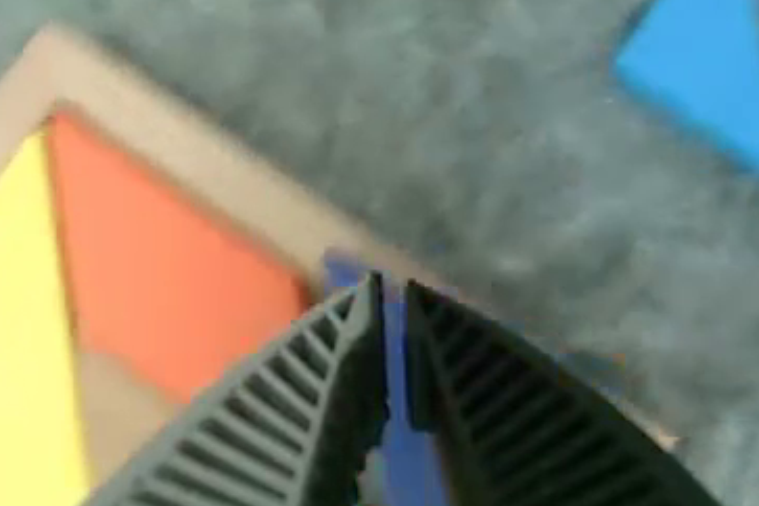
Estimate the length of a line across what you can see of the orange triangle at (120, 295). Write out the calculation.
Real size ≈ 2.6 cm
Endpoints: (83, 348), (188, 200)
Apparent size = √((188 − 83)² + (348 − 200)²) = 181 px
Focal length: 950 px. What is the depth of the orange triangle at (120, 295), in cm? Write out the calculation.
Distance = focal length × real size / apparent size = 950 × 2.6 / 181 = 13.6 cm
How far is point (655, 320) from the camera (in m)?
0.141
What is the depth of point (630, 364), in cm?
14.0
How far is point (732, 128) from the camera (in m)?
0.142
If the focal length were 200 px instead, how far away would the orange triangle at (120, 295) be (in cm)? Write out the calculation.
Distance = focal length × real size / apparent size = 200 × 2.6 / 181 = 2.9 cm
